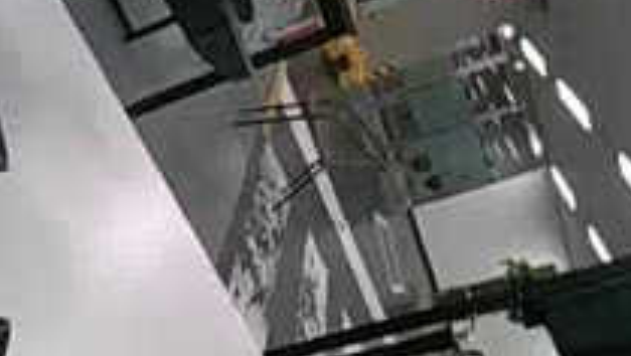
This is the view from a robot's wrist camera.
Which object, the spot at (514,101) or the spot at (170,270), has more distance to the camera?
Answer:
spot at (514,101)
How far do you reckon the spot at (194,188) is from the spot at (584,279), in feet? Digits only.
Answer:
5.2
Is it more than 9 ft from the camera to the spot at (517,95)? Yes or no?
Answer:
Yes.
